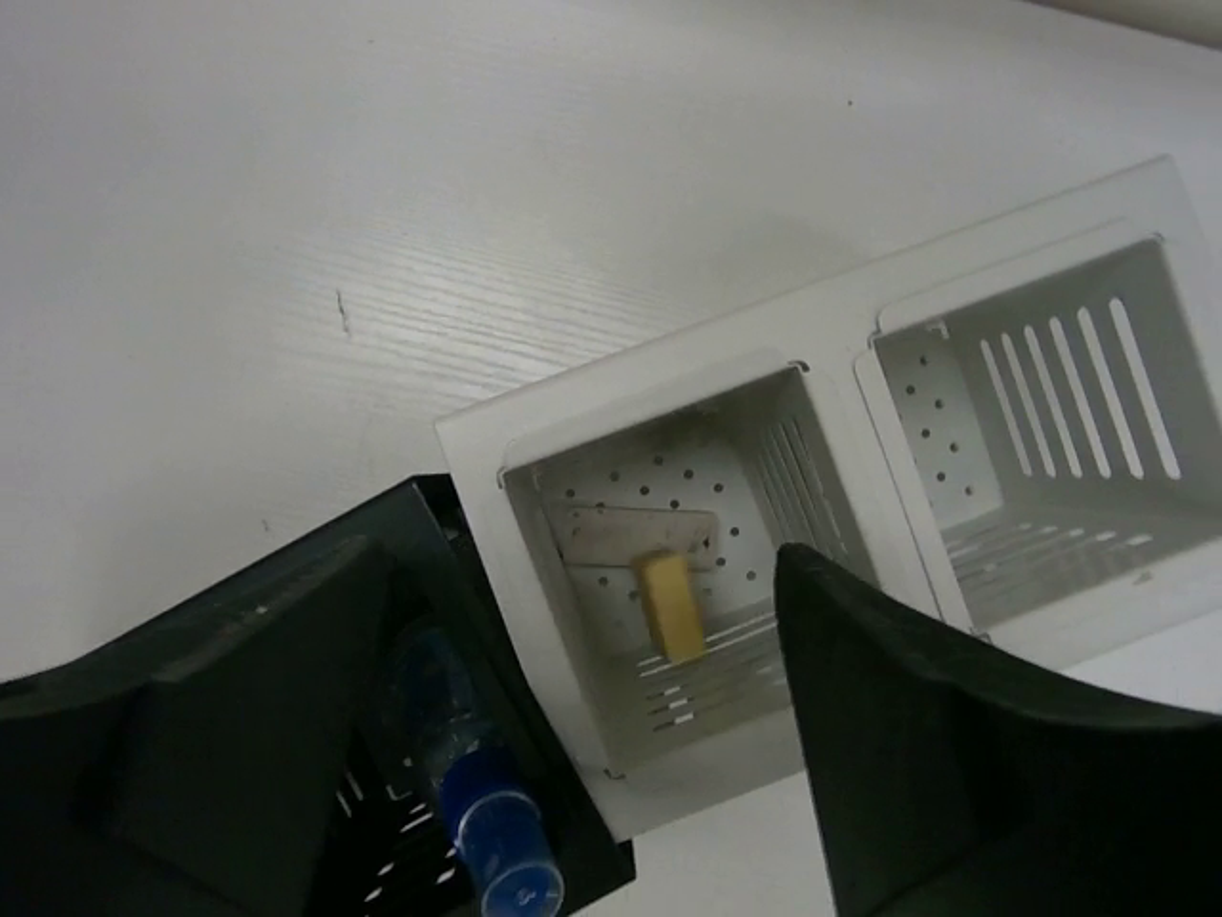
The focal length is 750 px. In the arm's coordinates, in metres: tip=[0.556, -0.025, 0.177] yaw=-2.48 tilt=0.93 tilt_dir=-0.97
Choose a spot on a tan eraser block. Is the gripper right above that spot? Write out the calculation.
Tan eraser block: at (669, 597)
Going straight down, the gripper lands at: (562, 533)
Offset right in the image ≈ 0.035 m
Offset up in the image ≈ -0.021 m
Image right, in the arm's axes = (cos(yaw), sin(yaw)) = (cos(-2.48), sin(-2.48)) = (-0.789, -0.614)
Image up, in the arm's axes = (-sin(yaw), cos(yaw)) = (0.614, -0.789)
Move = offset right × image right + offset up × image up = 0.035 × (-0.789, -0.614) + (-0.021) × (0.614, -0.789) = (-0.041, -0.005) m
New position = tip + move = (0.556, -0.025) + (-0.041, -0.005) = (0.515, -0.030) m
Length of the move = √((-0.041)² + (-0.005)²) = 0.041 m
Lined up (within 0.02 m)? 0.041 ≥ 0.02, so no
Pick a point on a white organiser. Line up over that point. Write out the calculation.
White organiser: at (919, 415)
Going straight down, the gripper lands at: (562, 533)
Offset right in the image ≈ 0.132 m
Offset up in the image ≈ 0.044 m
Image right, in the arm's axes = (cos(yaw), sin(yaw)) = (cos(-2.48), sin(-2.48)) = (-0.789, -0.614)
Image up, in the arm's axes = (-sin(yaw), cos(yaw)) = (0.614, -0.789)
Move = offset right × image right + offset up × image up = 0.132 × (-0.789, -0.614) + 0.044 × (0.614, -0.789) = (-0.077, -0.116) m
New position = tip + move = (0.556, -0.025) + (-0.077, -0.116) = (0.479, -0.141) m
Length of the move = √((-0.077)² + (-0.116)²) = 0.139 m
Lined up already (within 0.02 m)? 0.139 ≥ 0.02, so no
